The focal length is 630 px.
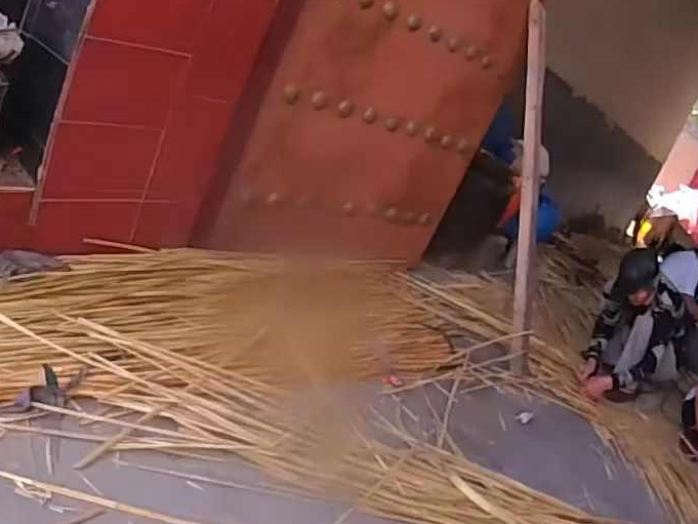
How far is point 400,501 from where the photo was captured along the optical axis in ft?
4.07

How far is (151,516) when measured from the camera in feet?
3.13

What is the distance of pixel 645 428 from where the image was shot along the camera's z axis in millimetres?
1986

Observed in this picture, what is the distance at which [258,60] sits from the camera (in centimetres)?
151.8

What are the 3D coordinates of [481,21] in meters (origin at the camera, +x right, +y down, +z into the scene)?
(0.431, -0.781, 1.912)

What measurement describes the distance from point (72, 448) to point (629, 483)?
1504mm

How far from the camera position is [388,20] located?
1696 millimetres

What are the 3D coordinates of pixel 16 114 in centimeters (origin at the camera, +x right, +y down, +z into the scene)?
(-76.1, -35.7, 128.7)

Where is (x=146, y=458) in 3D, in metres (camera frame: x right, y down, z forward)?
(-0.375, 0.362, 1.088)

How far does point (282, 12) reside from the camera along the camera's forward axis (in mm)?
1478

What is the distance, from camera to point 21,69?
128.1 cm

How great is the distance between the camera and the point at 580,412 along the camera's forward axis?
6.397 ft

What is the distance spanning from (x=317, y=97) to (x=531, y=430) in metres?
1.13

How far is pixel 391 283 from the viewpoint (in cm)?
206.1
